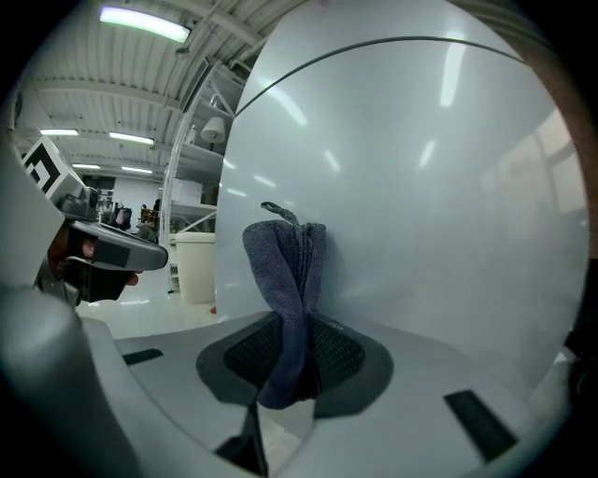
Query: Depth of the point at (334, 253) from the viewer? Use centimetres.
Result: Approximately 11.3cm.
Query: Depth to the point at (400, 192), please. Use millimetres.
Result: About 84mm from the camera.
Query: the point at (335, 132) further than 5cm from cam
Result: Yes
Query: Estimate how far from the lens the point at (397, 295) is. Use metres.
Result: Close to 0.085m.
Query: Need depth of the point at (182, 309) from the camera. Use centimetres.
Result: 59.2cm, roughly.
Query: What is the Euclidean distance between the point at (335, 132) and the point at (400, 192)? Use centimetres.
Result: My estimate is 8.0cm.
